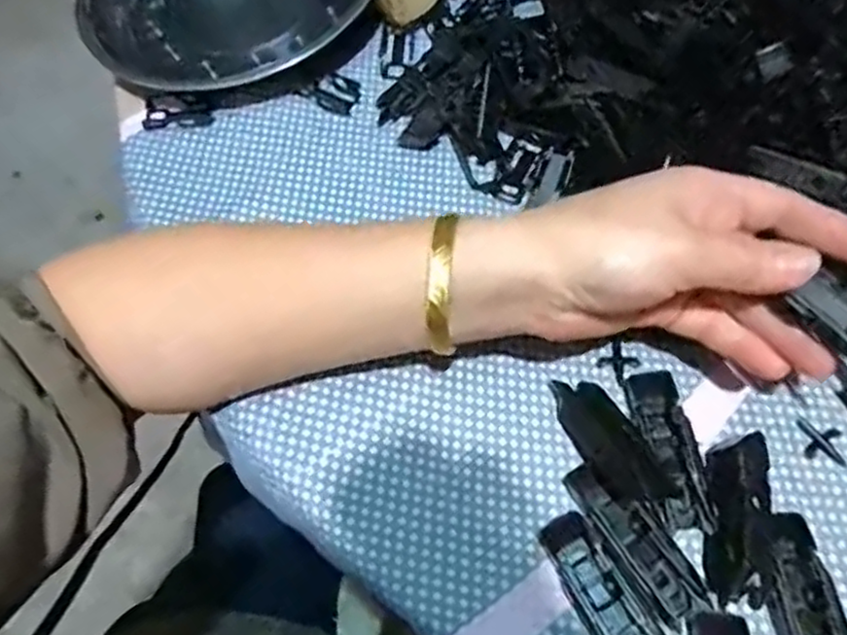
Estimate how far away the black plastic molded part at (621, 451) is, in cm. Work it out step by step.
Edges: (566, 384), (648, 503)
Real span ≈ 6.1 cm
Apparent span = √((648 - 566)² + (503 - 384)²) = 145 px
Focal length ≈ 710 px
Distance = focal length × real span / apparent span = 710 × 6.1 / 145 = 29.9 cm
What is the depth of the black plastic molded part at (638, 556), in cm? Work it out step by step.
Edges: (584, 464), (690, 615)
Real span ≈ 7.3 cm
Apparent span = √((690 - 584)² + (615 - 464)²) = 184 px
Distance = focal length × real span / apparent span = 710 × 7.3 / 184 = 28.2 cm
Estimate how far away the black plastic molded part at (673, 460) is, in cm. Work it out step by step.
Edges: (645, 372), (700, 530)
Real span ≈ 7.0 cm
Apparent span = √((700 - 645)² + (530 - 372)²) = 167 px
Distance = focal length × real span / apparent span = 710 × 7.0 / 167 = 29.8 cm
